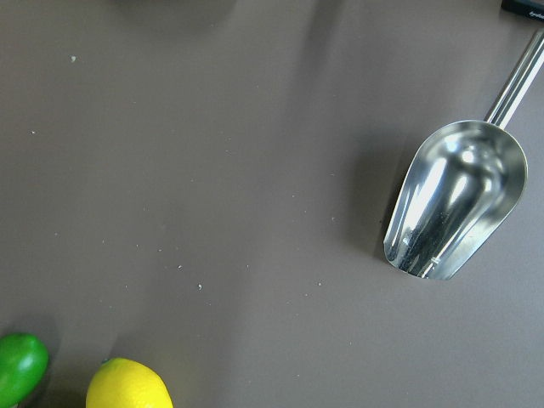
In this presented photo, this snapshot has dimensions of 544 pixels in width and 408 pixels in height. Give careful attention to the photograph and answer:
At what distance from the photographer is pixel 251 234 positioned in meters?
0.379

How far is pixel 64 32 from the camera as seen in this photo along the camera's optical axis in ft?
1.281

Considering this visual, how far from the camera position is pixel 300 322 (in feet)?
1.227

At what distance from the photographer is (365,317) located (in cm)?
37.4

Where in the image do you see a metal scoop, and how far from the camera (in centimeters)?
[455,200], 36.1 centimeters

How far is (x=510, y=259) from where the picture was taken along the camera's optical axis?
376mm

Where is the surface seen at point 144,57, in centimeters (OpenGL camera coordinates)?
(-12.7, 14.4, -38.9)

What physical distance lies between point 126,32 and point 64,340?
306mm

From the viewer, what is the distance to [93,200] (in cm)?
38.1

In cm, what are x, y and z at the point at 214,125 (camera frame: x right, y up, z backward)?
(-5.7, 7.6, -38.5)

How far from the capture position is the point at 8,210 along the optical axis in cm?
38.1

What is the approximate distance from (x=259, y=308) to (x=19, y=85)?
0.323 m

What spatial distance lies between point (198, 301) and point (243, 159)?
143 mm

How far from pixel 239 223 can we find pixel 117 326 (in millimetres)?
152

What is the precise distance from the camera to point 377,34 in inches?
15.34
